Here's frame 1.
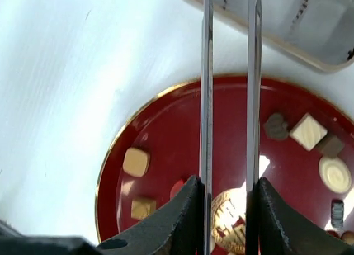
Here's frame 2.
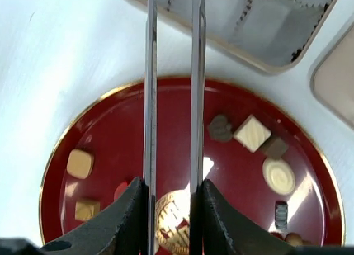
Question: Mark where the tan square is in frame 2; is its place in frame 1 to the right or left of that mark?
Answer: right

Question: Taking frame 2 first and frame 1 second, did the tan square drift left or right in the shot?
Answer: right

